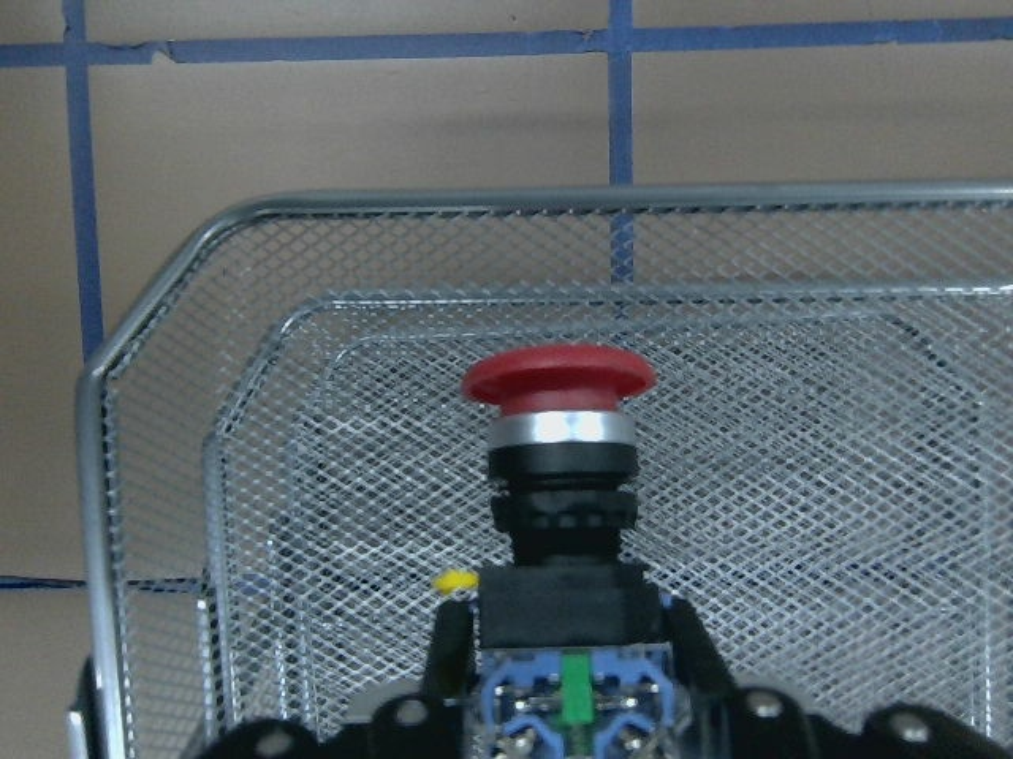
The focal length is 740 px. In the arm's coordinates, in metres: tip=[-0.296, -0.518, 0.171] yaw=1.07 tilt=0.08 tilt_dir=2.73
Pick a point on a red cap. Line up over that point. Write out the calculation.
Red cap: at (546, 378)
Where the gripper would land: (563, 644)
Error right in the picture ≈ -0.002 m
Error up in the picture ≈ 0.058 m
Picture right, in the arm's axes = (cos(yaw), sin(yaw)) = (cos(1.07), sin(1.07)) = (0.480, 0.877)
Picture up, in the arm's axes = (-sin(yaw), cos(yaw)) = (-0.877, 0.480)
Move = error right · picture right + error up · picture up = -0.002 · (0.480, 0.877) + 0.058 · (-0.877, 0.480) = (-0.052, 0.026) m
New position = tip + move = (-0.296, -0.518) + (-0.052, 0.026) = (-0.348, -0.492) m
Length of the move = √((-0.052)² + 0.026²) = 0.058 m
Lined up before the move (within 0.02 m)? 0.058 ≥ 0.02, so no
